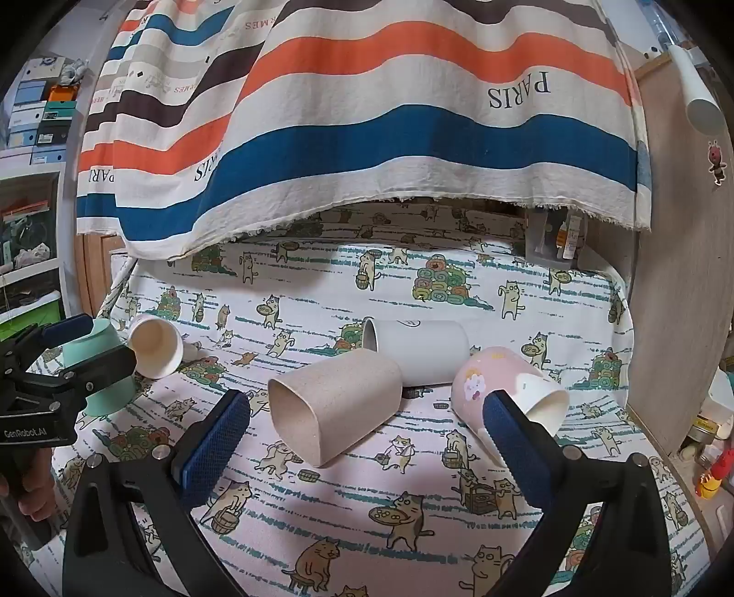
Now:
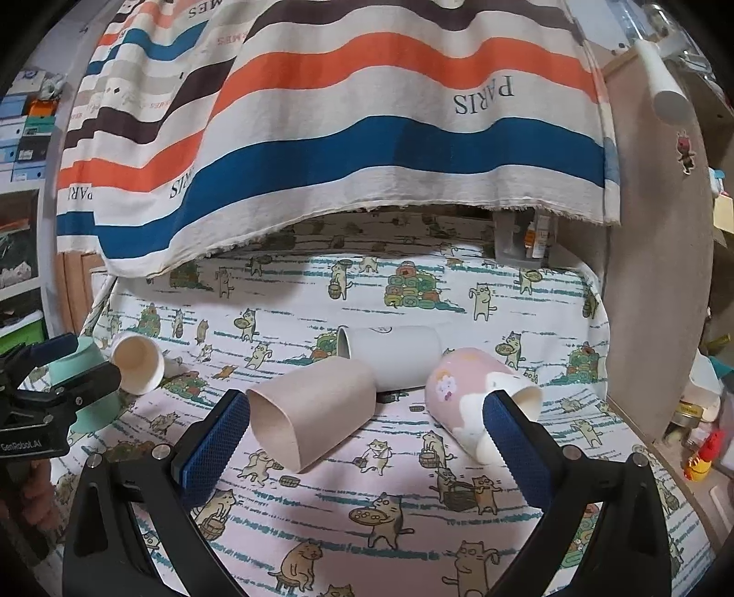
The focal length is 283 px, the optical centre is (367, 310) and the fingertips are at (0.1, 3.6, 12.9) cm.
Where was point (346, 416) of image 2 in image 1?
[370, 410]
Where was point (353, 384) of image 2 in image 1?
[378, 378]
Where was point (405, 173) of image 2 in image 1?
[440, 164]
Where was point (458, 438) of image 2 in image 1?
[483, 438]
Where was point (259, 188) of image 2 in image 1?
[289, 172]
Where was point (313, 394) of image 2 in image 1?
[336, 387]
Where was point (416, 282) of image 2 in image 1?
[446, 276]
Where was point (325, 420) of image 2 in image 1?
[348, 413]
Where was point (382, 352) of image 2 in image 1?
[408, 347]
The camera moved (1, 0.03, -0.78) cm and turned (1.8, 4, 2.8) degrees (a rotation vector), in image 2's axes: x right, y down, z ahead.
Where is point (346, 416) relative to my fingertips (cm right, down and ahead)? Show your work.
In image 1: (370, 410)
Lens distortion: too large to triangulate
Depth by eye ≈ 22.7 cm
Right of the camera ≈ -1.7 cm
Down from the camera ≈ 9.0 cm
Offset = (right, down, depth) − fingertips = (-1.7, 9.0, 22.7) − (0.1, 3.6, 12.9) = (-1.8, 5.4, 9.8) cm
Between the fingers? no
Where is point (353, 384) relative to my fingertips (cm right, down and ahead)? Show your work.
In image 1: (378, 378)
Lens distortion: small
With the camera's turn undone = (378, 378) rotated by (-1.8, -4, -2.8) degrees = (362, 387)
Shift in x = 362 − 353 = 9 px, too small to triangulate
Depth by eye ≈ 23.7 cm
Right of the camera ≈ -1.2 cm
Down from the camera ≈ 6.4 cm
Offset = (right, down, depth) − fingertips = (-1.2, 6.4, 23.7) − (0.1, 3.6, 12.9) = (-1.3, 2.8, 10.8) cm
Between the fingers? no
